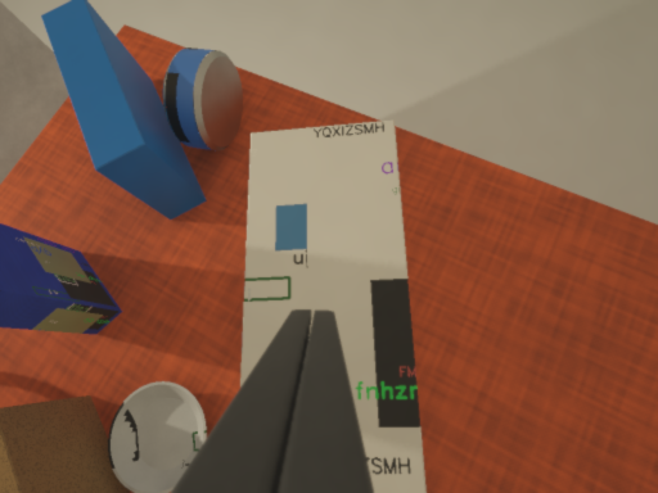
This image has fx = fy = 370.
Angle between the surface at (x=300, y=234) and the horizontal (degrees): 0°
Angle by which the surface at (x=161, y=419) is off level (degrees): 0°
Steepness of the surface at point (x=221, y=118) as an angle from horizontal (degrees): 90°
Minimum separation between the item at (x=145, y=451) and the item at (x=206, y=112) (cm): 20 centimetres
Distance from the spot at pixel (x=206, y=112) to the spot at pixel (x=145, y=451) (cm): 28 centimetres
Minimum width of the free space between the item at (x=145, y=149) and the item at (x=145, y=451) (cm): 15 centimetres
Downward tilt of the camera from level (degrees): 72°
